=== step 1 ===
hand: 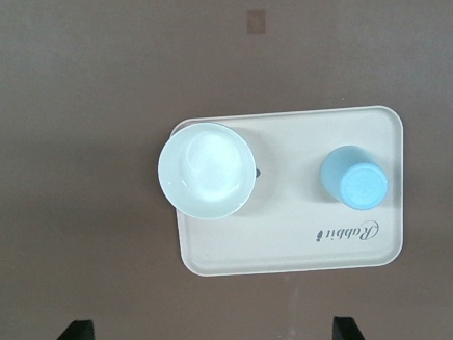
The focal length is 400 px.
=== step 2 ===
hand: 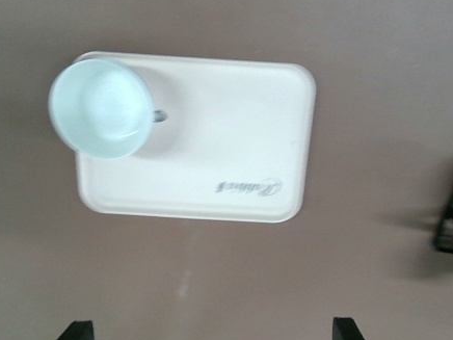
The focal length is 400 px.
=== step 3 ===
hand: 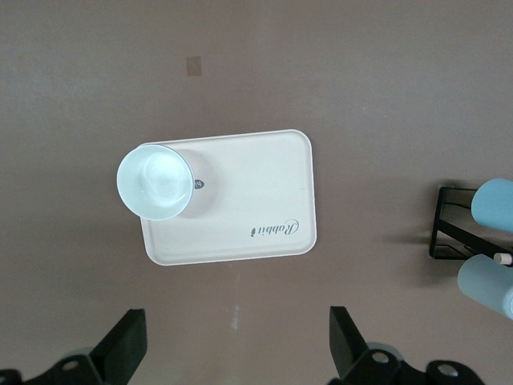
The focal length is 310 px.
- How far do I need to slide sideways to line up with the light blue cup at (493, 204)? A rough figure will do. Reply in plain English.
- The lateral offset of the light blue cup at (493, 204) from the gripper fingertips is 34 centimeters to the right.
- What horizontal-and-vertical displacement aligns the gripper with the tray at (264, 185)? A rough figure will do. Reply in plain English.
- The horizontal and vertical correction to target the tray at (264, 185) is 2 centimeters to the right and 5 centimeters up.
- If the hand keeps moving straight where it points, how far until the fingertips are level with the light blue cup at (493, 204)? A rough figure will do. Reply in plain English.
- The along-axis distance from the fingertips to the light blue cup at (493, 204) works out to 27 centimeters.
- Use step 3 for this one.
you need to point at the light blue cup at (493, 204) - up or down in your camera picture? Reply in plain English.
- In the wrist camera image, pointing straight at the light blue cup at (493, 204) requires the gripper to move up.
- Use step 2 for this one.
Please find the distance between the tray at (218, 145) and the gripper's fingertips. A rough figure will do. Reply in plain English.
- The distance separating the tray at (218, 145) from the fingertips is 39 centimeters.
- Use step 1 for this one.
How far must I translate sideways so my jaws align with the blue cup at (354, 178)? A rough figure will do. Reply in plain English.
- To line the gripper up with the blue cup at (354, 178), it needs to move 14 centimeters to the right.
